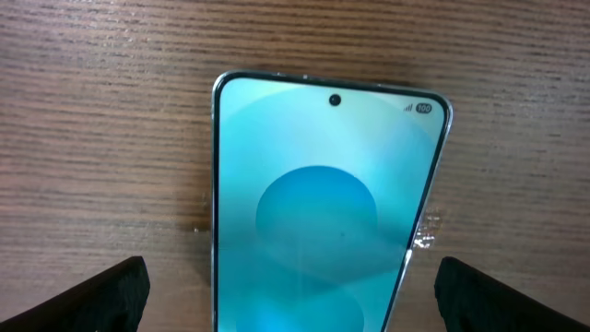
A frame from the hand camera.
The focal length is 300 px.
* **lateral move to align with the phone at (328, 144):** 0.01 m right
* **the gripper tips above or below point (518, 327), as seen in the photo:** Above
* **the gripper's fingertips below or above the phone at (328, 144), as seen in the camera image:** Below
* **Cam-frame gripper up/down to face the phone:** Up
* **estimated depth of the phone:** 0.09 m
